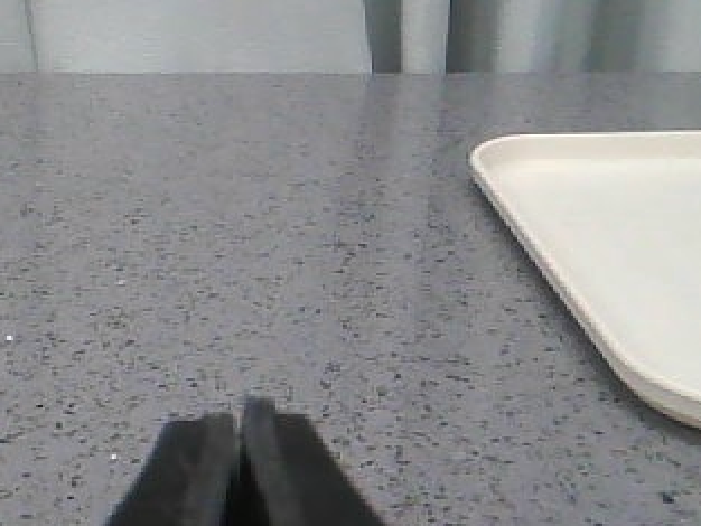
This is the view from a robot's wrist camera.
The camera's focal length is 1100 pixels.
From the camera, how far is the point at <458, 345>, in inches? 13.0 in
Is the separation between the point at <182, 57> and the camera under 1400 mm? yes
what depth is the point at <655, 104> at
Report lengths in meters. 0.575 m
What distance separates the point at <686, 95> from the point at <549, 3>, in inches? 3.4 in
